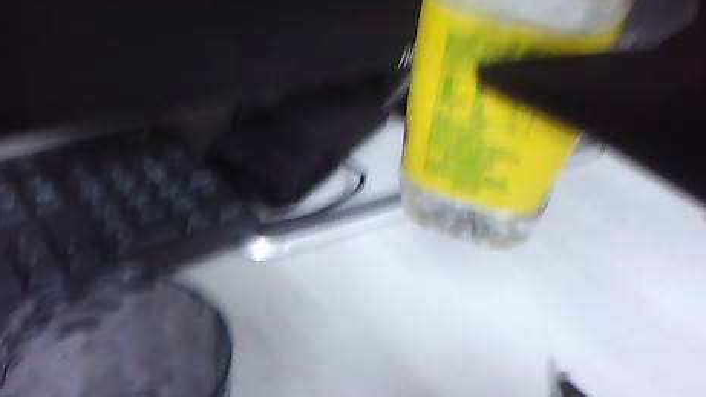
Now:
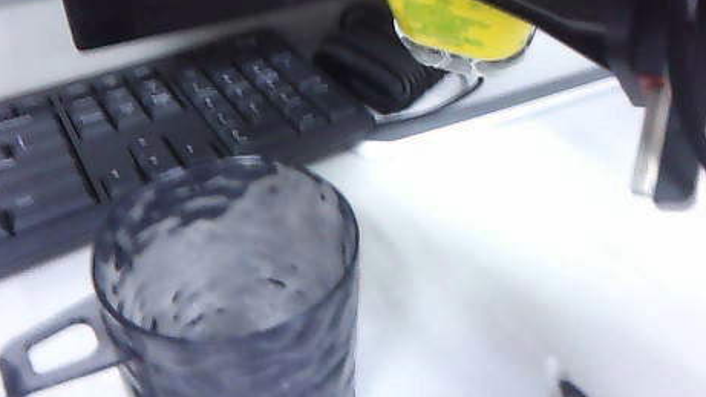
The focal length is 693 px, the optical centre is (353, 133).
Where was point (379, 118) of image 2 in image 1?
[265, 220]
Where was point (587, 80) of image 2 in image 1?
hidden
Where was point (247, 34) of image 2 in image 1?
[139, 131]
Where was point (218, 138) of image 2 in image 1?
[101, 238]
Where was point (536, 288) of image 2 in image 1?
[406, 388]
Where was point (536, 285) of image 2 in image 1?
[406, 385]
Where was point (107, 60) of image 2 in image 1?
out of view
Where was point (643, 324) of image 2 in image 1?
out of view
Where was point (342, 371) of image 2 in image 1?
out of view
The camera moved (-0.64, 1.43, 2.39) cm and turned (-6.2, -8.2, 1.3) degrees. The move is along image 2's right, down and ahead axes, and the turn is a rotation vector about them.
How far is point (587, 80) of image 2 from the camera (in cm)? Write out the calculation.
Same point in image 1: hidden, so can't triangulate
Depth by eye ~ 45.6 cm
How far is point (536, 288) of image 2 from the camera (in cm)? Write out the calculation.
Same point in image 1: (406, 388)
Lens distortion: small
Corrected for the turn = (406, 388) rotated by (6.2, 8.2, -1.3) degrees = (509, 308)
Parallax in x = 509 - 536 = -27 px
Pixels from centre = 509 - 353 = 156 px
Depth = (focal length * move right - pixels from centre * move ahead) / parallax = (693 * (-0.64) - 156 * 2.39) / (-27) = (-443.52 - 372.84) / (-27) = -816.36 / (-27) = 30.2 cm
